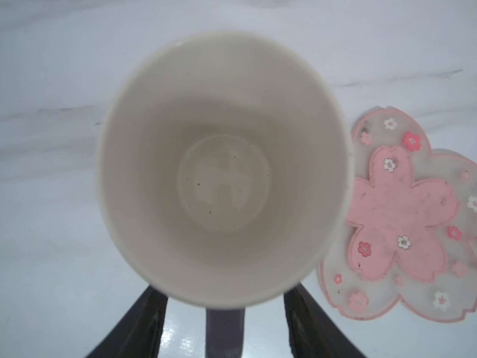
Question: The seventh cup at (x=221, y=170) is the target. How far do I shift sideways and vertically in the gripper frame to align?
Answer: left 0.2 centimeters, then up 2.1 centimeters

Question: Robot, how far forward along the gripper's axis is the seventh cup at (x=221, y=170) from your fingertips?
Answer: 7.9 centimeters

